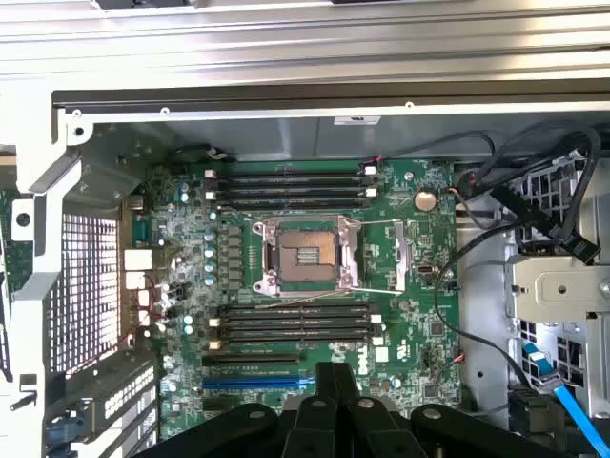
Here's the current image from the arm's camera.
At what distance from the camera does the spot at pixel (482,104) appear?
208 mm

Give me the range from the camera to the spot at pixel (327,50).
381 mm

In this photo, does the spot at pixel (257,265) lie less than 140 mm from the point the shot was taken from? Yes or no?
no

